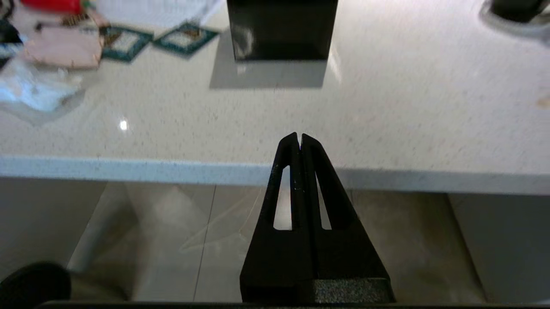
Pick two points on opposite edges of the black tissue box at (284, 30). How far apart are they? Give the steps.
Physical span ≈ 12.7 cm
Edge pixels: (230, 30), (332, 30)
Apparent span = 332 − 230 = 102 px
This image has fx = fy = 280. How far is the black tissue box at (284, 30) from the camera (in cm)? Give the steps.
Depth = focal length × physical span / apparent span = 280 × 12.7 / 102 = 34.9 cm
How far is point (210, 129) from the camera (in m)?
0.30
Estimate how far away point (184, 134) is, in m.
0.30
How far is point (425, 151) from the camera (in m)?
0.29
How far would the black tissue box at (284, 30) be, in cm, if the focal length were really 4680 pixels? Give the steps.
Depth = focal length × physical span / apparent span = 4680 × 12.7 / 102 = 582.7 cm
